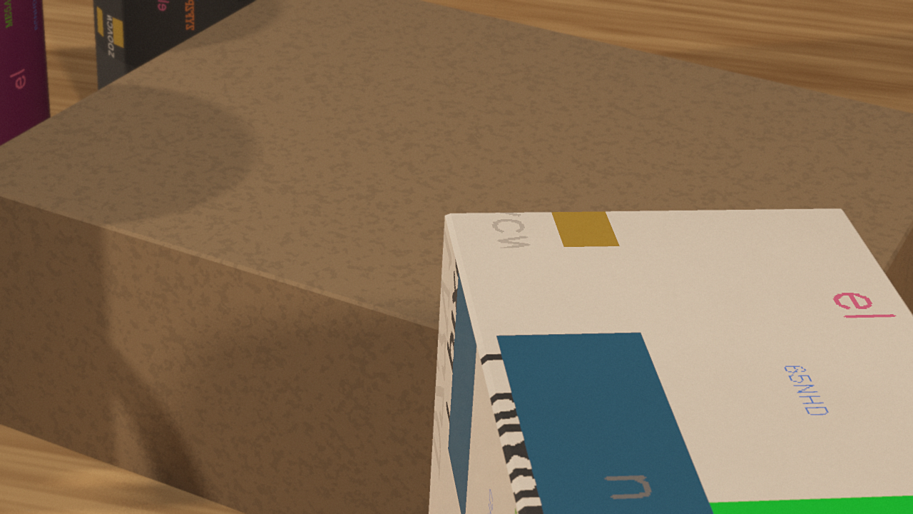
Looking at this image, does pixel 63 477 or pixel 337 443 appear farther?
pixel 63 477

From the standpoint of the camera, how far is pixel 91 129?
0.49m

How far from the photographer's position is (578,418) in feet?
0.76

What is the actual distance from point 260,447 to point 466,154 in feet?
0.34

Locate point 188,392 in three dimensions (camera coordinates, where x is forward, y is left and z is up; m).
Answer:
(0.458, 0.070, -0.036)

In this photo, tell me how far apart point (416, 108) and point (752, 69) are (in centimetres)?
27.7

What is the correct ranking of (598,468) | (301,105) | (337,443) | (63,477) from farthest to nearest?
(301,105), (63,477), (337,443), (598,468)

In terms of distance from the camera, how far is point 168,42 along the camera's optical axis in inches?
24.22

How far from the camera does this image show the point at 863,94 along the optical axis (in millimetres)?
737

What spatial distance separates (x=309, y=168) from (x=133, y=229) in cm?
5.7

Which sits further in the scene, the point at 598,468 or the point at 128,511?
the point at 128,511

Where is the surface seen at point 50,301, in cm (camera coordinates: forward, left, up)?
(46.7, 10.8, -1.2)

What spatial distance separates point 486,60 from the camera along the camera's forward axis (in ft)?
1.81

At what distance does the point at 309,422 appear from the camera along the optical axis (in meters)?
0.44

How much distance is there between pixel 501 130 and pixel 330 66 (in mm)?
66

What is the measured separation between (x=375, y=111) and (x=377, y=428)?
0.12 meters

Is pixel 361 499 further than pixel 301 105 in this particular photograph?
No

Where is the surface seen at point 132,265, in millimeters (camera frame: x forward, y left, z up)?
(448, 83, -2)

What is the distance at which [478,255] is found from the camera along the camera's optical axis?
0.27 m

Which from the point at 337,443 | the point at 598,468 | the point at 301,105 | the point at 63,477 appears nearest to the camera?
the point at 598,468

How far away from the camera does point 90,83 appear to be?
2.319 ft

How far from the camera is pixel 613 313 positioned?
256 mm

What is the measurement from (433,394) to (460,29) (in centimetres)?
18.7
